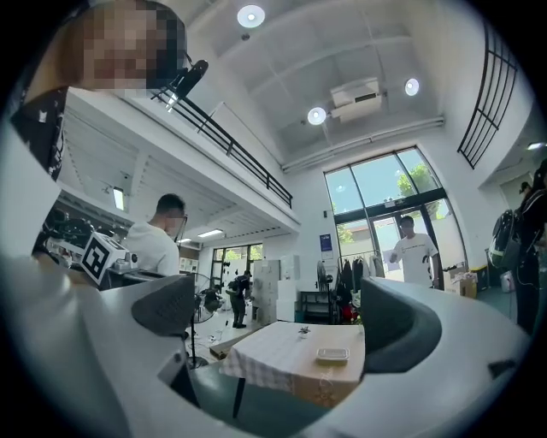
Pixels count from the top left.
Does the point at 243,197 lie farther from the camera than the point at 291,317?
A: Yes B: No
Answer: B
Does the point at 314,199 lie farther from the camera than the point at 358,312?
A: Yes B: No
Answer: A
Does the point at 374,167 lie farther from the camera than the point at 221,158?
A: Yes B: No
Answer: A
